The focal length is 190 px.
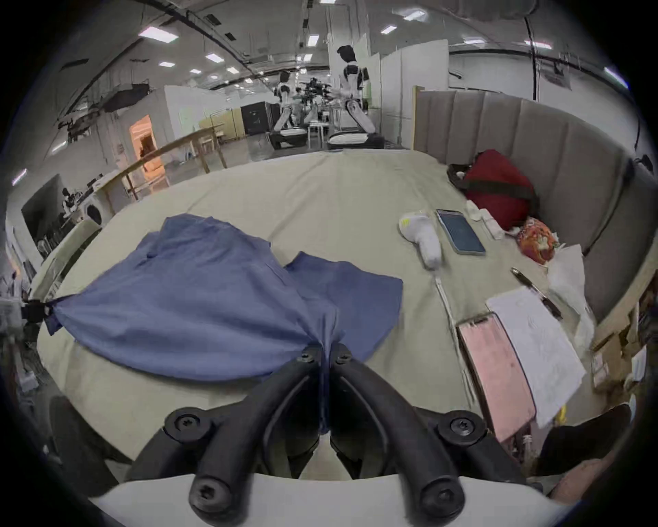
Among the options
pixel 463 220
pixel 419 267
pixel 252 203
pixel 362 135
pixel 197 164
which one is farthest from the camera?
pixel 197 164

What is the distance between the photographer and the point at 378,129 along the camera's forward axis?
3213 mm

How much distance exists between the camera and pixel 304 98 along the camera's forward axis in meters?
2.625

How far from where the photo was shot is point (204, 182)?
0.747m

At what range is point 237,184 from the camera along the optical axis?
62.2cm

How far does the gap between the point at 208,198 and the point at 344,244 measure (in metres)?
0.530

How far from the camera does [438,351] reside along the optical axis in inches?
7.25

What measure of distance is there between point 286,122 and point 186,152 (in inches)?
178.04

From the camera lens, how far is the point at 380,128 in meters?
3.106

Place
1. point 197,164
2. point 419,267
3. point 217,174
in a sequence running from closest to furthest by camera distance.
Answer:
1. point 419,267
2. point 217,174
3. point 197,164

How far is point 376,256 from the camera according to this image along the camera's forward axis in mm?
301

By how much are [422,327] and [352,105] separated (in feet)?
8.314

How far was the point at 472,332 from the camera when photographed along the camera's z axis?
18.8 cm

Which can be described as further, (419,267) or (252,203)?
(252,203)

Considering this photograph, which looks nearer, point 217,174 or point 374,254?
point 374,254

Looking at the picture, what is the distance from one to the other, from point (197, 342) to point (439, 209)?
50.1 cm

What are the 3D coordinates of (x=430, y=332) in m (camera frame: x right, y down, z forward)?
(0.120, 0.082, 0.202)

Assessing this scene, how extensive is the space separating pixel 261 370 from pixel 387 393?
0.125 meters

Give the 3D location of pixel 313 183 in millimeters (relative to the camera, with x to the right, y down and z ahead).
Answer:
(-45, -236, 539)

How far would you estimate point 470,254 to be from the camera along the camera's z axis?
291 mm

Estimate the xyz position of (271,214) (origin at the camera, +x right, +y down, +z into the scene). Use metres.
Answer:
(-0.129, -0.109, 0.415)

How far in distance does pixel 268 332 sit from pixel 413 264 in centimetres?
23.0

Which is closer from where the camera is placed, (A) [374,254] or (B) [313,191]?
(A) [374,254]
